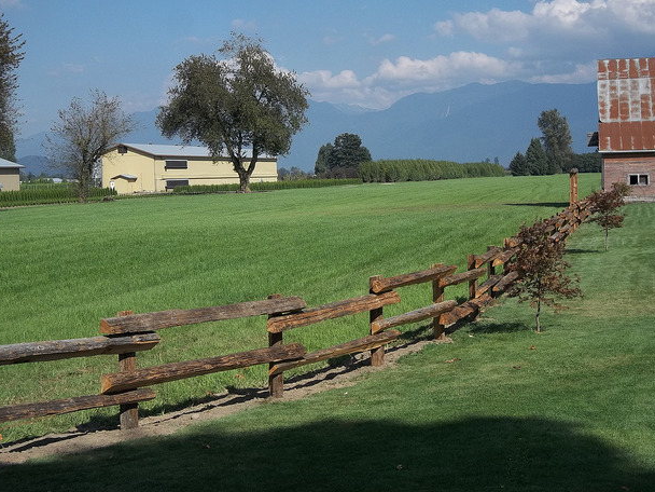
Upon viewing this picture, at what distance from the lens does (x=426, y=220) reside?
128ft

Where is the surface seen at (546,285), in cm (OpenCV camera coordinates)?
(364, 65, 1336)

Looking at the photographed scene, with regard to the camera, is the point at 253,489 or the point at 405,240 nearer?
the point at 253,489

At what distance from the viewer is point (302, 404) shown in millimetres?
9301

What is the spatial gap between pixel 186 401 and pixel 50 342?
2804 mm

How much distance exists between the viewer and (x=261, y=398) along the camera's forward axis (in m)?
9.84

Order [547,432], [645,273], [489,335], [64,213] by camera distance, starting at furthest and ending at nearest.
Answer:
[64,213] > [645,273] > [489,335] > [547,432]

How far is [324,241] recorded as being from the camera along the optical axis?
2994 centimetres

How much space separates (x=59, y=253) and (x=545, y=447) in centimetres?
2243

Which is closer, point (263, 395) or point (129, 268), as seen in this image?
point (263, 395)

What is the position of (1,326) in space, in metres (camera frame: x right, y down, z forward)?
(-6.53, 1.61, 16.18)

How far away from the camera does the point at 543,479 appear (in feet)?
19.3

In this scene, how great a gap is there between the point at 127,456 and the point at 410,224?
29.9m

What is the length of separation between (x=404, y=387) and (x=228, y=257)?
16448 mm

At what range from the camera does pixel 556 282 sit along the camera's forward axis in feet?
44.6

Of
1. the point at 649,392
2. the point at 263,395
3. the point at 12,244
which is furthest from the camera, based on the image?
the point at 12,244

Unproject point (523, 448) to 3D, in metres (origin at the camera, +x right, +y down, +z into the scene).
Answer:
(1.62, 1.68, 6.70)

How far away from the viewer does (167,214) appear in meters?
51.4

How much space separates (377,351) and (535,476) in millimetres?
5532

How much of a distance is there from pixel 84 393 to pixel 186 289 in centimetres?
872

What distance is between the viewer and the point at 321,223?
38591mm

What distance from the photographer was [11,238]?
31.3 m

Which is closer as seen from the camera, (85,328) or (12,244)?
(85,328)
